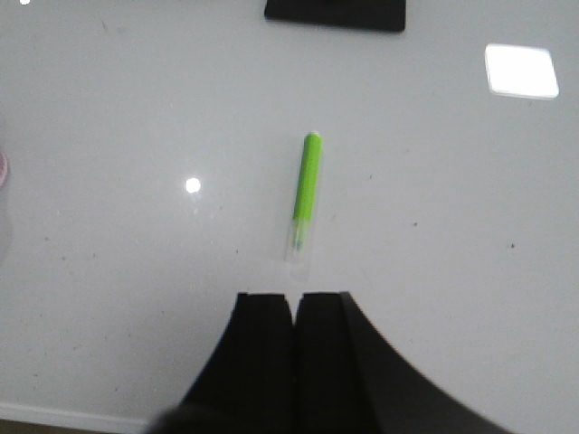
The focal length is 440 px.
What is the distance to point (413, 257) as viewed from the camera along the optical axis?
0.367 metres

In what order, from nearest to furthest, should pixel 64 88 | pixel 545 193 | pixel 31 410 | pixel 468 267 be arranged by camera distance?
pixel 31 410, pixel 468 267, pixel 545 193, pixel 64 88

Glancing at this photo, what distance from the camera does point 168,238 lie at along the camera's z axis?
37.1 cm

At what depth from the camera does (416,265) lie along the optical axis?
363 millimetres

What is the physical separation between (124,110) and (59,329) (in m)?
0.212

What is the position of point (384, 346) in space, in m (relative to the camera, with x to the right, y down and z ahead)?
(0.020, 0.028, 0.091)

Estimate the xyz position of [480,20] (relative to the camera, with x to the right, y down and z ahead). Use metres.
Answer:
(0.222, -0.213, 0.513)

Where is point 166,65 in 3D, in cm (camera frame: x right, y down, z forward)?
(-12.5, -14.7, 46.8)

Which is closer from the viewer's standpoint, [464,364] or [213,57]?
[464,364]

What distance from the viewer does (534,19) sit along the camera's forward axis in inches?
20.28

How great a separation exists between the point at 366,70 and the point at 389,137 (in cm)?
8.9

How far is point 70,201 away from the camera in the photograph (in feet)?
1.268

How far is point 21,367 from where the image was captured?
12.56 inches

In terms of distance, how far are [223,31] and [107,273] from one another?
294 millimetres

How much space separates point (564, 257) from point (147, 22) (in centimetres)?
47.6

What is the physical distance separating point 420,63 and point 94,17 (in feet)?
1.191

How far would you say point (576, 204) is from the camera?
1.290ft

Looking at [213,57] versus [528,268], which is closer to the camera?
[528,268]

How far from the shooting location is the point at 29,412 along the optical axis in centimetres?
30.3

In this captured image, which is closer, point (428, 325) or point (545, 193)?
point (428, 325)

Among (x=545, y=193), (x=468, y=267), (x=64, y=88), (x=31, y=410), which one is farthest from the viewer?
(x=64, y=88)

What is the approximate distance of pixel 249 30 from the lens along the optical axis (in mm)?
498

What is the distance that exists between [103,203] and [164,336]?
13.1 centimetres
